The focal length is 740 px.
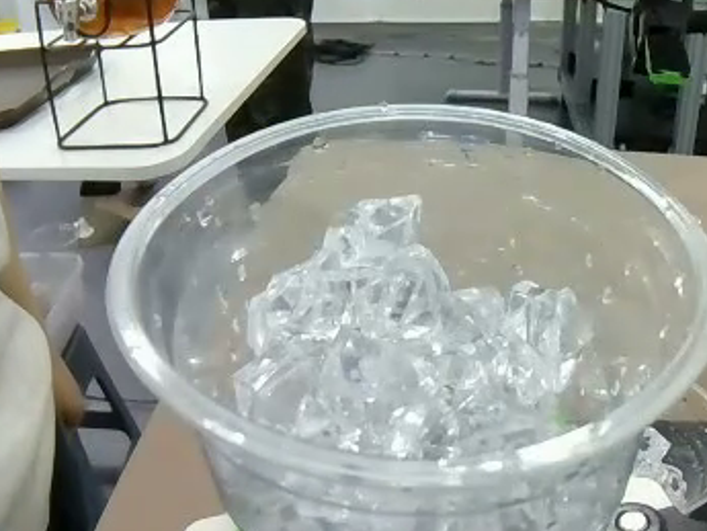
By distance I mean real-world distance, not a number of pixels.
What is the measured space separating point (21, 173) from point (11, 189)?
1942mm

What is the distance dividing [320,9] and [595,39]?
1.863 m

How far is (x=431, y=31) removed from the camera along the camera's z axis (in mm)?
3948

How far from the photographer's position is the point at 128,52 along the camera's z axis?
1056 mm

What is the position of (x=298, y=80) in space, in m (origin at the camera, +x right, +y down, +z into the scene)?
(-0.186, -0.599, 2.358)

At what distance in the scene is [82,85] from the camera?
3.132 feet

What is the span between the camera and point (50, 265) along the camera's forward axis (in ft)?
4.213

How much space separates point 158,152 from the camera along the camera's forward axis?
2.462 ft

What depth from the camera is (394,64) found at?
11.622 feet

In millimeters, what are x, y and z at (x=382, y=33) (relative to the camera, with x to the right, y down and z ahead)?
(144, -1267, 3916)

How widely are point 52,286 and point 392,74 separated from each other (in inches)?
96.88

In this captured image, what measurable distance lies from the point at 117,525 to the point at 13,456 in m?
0.070

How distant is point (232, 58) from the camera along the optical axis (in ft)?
3.314

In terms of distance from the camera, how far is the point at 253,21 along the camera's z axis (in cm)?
116.7

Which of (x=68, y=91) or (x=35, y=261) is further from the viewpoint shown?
(x=35, y=261)

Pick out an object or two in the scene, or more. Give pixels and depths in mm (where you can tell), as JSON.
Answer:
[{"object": "jar", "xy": [68, 11], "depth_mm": 680}, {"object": "wire stand", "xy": [130, 85]}]
